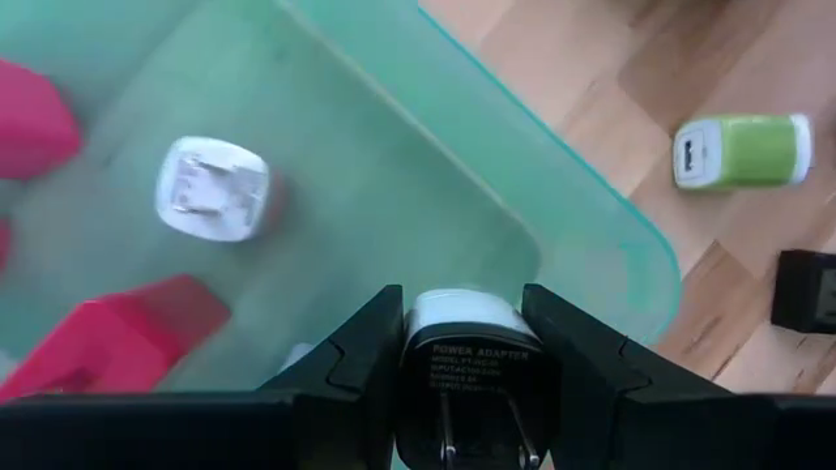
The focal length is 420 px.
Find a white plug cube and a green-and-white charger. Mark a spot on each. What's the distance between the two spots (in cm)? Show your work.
White plug cube: at (213, 192), depth ≈ 12.8 cm
Green-and-white charger: at (742, 152), depth ≈ 15.4 cm
Offset across the image ≈ 18.3 cm
Depth offset = 15.4 − 12.8 = 2.6 cm
Straight-line distance = √(offset across the image² + depth offset²) = √(18.3² + 2.6²) = 18.5 cm
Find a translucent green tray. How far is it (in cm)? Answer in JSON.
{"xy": [549, 208], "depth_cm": 17.6}
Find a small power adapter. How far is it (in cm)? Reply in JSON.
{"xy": [466, 342], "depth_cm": 7.5}
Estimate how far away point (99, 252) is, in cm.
15.8
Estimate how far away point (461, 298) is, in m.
0.09
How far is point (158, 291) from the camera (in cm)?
13.2
